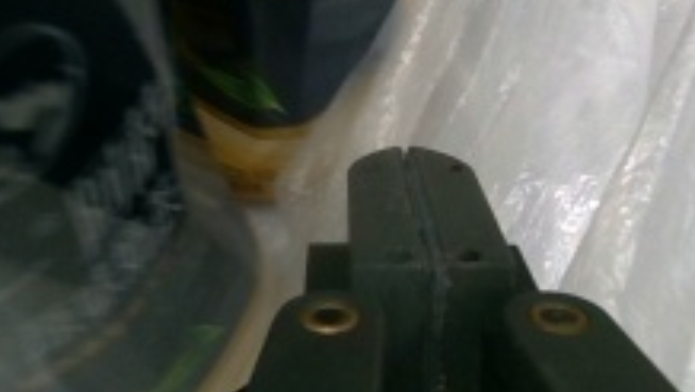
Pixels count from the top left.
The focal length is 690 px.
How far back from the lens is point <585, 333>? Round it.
It's 7 cm away.
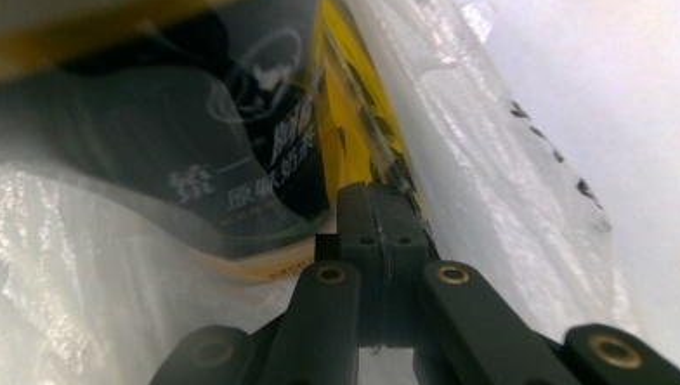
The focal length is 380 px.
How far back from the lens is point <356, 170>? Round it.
It's 12 cm away.
